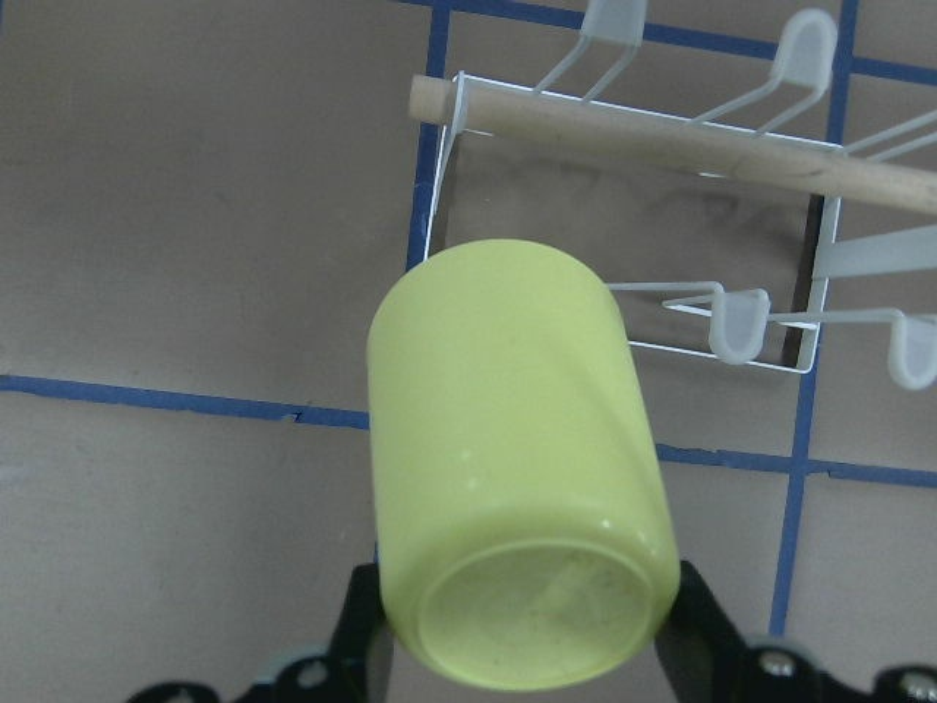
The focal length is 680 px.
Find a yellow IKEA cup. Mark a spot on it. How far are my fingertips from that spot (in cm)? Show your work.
Where the fingertips would meet: pixel (521, 596), depth ≈ 16.0 cm
Yellow IKEA cup: pixel (532, 564), depth ≈ 12.2 cm
Ahead = object depth - fingertip depth = 12.2 - 16.0 = -3.8 cm
Right of the fingertips ≈ -0.1 cm
Down from the fingertips ≈ -1.9 cm
Distance = √(ahead² + right² + down²) = √((-3.8)² + (-0.1)² + (-1.9)²) = 4.2 cm
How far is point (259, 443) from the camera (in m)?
0.379
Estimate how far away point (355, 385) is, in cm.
38.1
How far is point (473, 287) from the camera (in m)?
0.159
